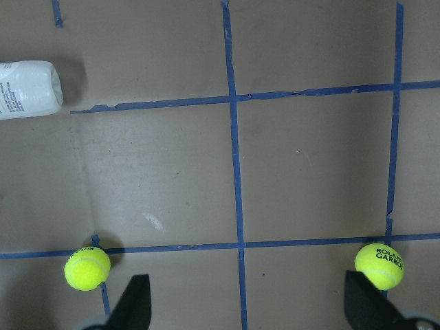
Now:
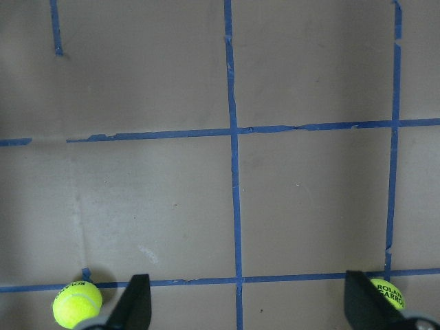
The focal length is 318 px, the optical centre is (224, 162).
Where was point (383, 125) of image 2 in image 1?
[385, 88]
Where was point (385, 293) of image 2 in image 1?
[383, 257]
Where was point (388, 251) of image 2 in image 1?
[389, 216]
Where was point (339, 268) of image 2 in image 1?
[339, 233]
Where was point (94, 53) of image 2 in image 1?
[92, 24]
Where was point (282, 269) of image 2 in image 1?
[283, 234]
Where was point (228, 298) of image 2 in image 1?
[231, 262]
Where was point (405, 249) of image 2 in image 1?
[407, 214]
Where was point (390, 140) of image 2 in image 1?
[392, 104]
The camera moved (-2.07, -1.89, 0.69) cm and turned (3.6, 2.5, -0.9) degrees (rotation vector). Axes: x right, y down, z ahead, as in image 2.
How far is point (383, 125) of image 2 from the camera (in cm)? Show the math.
In image 1: (385, 88)
Lens distortion: small
Without the rotation = (385, 88) rotated by (-3.6, -2.5, 0.9) degrees = (367, 112)
Parallax in x = 367 − 383 = -16 px
Pixels from centre = 367 − 224 = 143 px
Depth = (focal length × move right − pixels from centre × move ahead) / parallax = (318 × (-2.07) − 143 × 0.69) / (-16) = (-658.26 − 98.67) / (-16) = -756.93 / (-16) = 47.3 cm
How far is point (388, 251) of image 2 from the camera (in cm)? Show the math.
In image 1: (389, 216)
Lens distortion: small
Without the rotation = (389, 216) rotated by (-3.6, -2.5, 0.9) degrees = (373, 238)
Parallax in x = 373 − 388 = -15 px
Pixels from centre = 373 − 224 = 149 px
Depth = (focal length × move right − pixels from centre × move ahead) / parallax = (318 × (-2.07) − 149 × 0.69) / (-15) = (-658.26 − 102.81) / (-15) = -761.07 / (-15) = 50.7 cm
